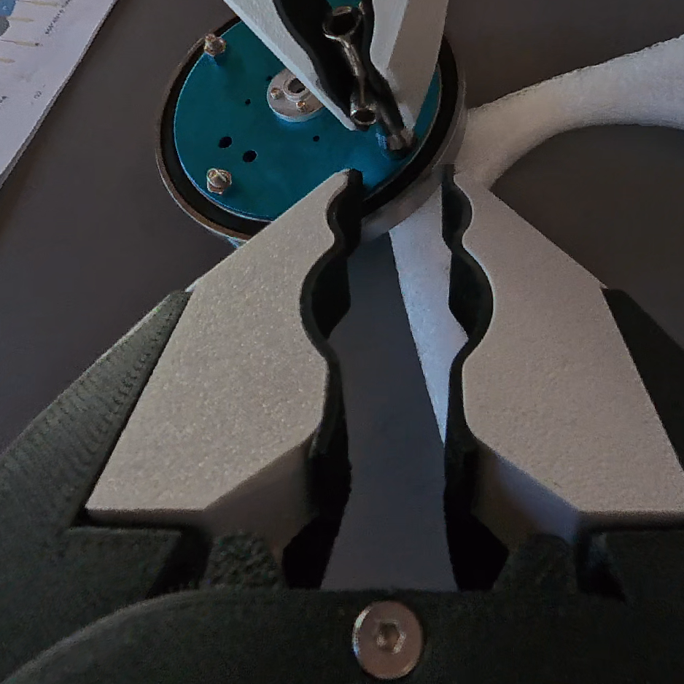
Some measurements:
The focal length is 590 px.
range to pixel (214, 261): 7.4 inches
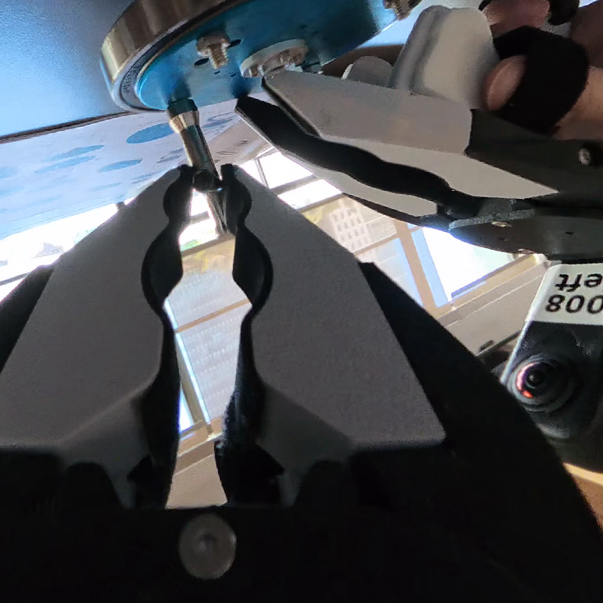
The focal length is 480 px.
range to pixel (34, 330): 3.0 inches
